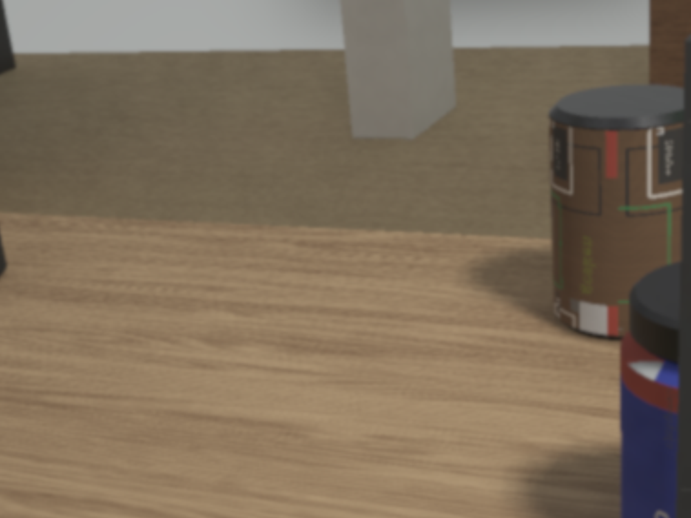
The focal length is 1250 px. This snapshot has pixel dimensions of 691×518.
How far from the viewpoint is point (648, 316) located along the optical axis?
389 mm

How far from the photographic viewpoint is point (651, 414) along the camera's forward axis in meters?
0.392

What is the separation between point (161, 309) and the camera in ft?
2.310

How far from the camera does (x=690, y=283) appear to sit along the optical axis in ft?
0.801

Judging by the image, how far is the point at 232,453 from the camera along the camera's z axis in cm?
53.4

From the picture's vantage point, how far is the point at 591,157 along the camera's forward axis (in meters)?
0.577

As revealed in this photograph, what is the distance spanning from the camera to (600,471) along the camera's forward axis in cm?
49.0

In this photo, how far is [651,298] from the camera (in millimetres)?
398

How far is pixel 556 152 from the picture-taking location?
23.44 inches
